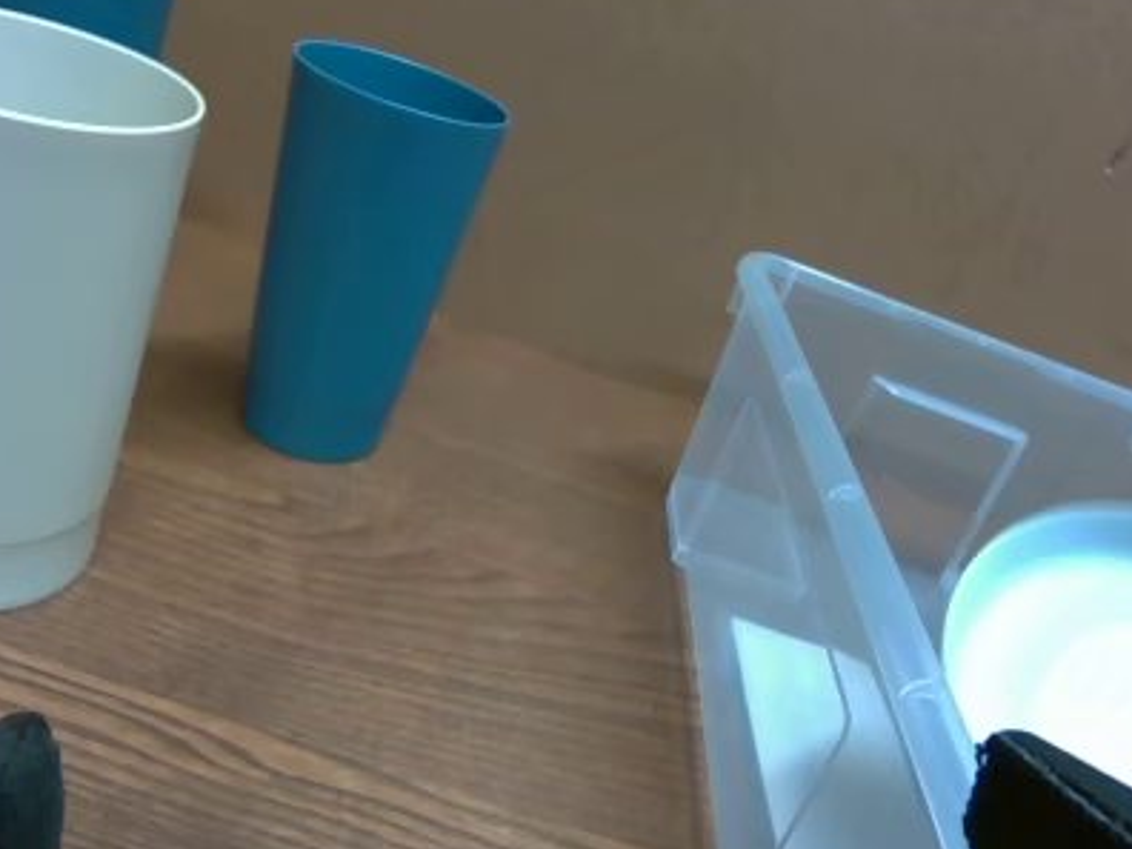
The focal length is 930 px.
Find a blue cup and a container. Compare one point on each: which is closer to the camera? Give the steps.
Blue cup: at (390, 144), depth ≈ 34.0 cm
Container: at (893, 433), depth ≈ 48.8 cm
Comparison: 34.0 < 48.8
Closer to the camera: blue cup
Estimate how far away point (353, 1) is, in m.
0.533
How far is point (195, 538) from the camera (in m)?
0.352
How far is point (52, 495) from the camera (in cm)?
27.6
